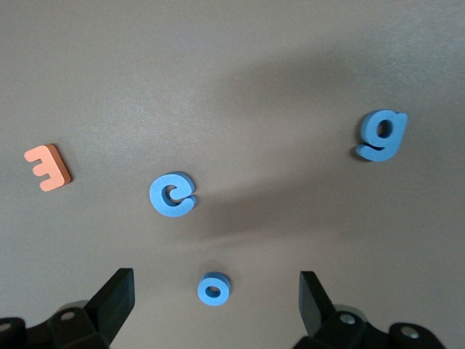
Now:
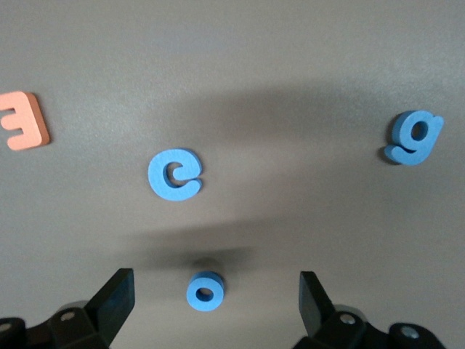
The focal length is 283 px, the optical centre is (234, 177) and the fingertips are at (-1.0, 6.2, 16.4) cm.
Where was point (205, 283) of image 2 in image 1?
[213, 282]
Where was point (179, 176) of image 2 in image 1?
[175, 196]
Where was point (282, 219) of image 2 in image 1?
[272, 223]
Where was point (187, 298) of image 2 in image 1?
[198, 295]
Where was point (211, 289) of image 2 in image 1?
[218, 287]
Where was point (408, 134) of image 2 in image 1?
[374, 133]
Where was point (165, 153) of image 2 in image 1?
[161, 179]
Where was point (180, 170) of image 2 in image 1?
[175, 191]
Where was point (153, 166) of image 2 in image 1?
[153, 191]
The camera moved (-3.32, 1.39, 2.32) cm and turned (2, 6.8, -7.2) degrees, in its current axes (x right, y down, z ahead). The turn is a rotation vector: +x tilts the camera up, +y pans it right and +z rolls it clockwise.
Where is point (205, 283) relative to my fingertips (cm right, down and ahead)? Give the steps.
Same point in image 1: (213, 282)
Lens distortion: small
Without the rotation = (213, 282) rotated by (-2, -6.8, 7.2) degrees = (164, 290)
Shift in x = 164 - 205 = -41 px
Pixels from centre = 164 - 234 = -70 px
Depth = (focal length * move right - pixels from centre * move ahead) / shift = (283 * (-3.32) - (-70) * 2.32) / (-41) = (-939.56 - (-162.4)) / (-41) = -777.16 / (-41) = 19.0 cm
Right of the camera = (x - centre x) * depth / focal length = (205 - 234) * 19.0 / 283 = -1.9 cm
Down from the camera = (y - centre y) * depth / focal length = (283 - 177) * 19.0 / 283 = 7.1 cm
Offset = (right, down, depth) - fingertips = (-1.9, 7.1, 19.0) - (-1.0, 6.2, 16.4) = (-0.9, 0.9, 2.6) cm
Would closing now pinch that exact spot? no
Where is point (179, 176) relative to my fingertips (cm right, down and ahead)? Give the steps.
Same point in image 1: (175, 196)
Lens distortion: small
Without the rotation = (175, 196) rotated by (-2, -6.8, 7.2) degrees = (136, 197)
Shift in x = 136 - 179 = -43 px
Pixels from centre = 136 - 234 = -98 px
Depth = (focal length * move right - pixels from centre * move ahead) / shift = (283 * (-3.32) - (-98) * 2.32) / (-43) = (-939.56 - (-227.36)) / (-43) = -712.2 / (-43) = 16.6 cm
Right of the camera = (x - centre x) * depth / focal length = (179 - 234) * 16.6 / 283 = -3.2 cm
Down from the camera = (y - centre y) * depth / focal length = (176 - 177) * 16.6 / 283 = -0.1 cm
Offset = (right, down, depth) - fingertips = (-3.2, -0.1, 16.6) - (-1.0, 6.2, 16.4) = (-2.2, -6.3, 0.2) cm
Would closing now pinch that exact spot? no
